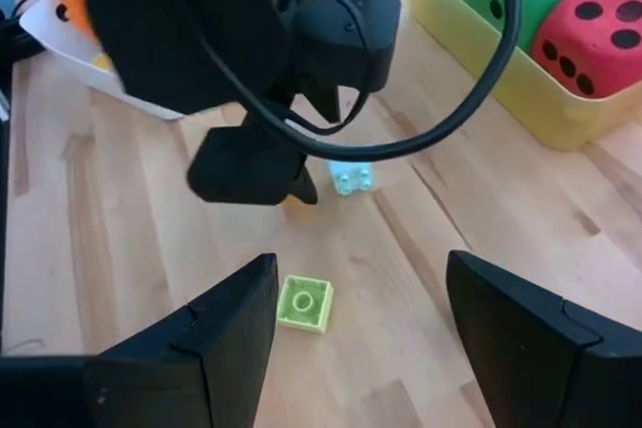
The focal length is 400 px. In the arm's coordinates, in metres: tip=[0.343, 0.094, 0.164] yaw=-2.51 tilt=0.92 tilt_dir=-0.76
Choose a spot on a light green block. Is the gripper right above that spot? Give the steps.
Light green block: pixel (305, 299)
Where the gripper would land: (412, 370)
Gap right in the picture ≈ -0.066 m
Gap up in the picture ≈ 0.045 m
Picture right, in the arm's axes = (cos(yaw), sin(yaw)) = (cos(-2.51), sin(-2.51)) = (-0.807, -0.590)
Picture up, in the arm's axes = (-sin(yaw), cos(yaw)) = (0.590, -0.807)
Move = gap right × picture right + gap up × picture up = -0.066 × (-0.807, -0.590) + 0.045 × (0.590, -0.807) = (0.080, 0.003) m
New position = tip + move = (0.343, 0.094) + (0.080, 0.003) = (0.423, 0.097) m
Length of the move = √(0.080² + 0.003²) = 0.080 m
Lined up (within 0.02 m)? 0.080 ≥ 0.02, so no
